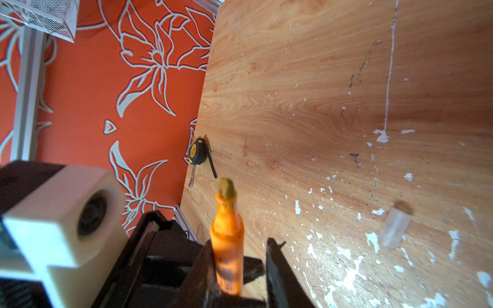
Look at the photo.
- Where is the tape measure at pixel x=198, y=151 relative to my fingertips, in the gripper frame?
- left 12.1 cm / down 15.1 cm / forward 39.8 cm
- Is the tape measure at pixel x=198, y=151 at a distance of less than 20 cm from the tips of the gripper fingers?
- no
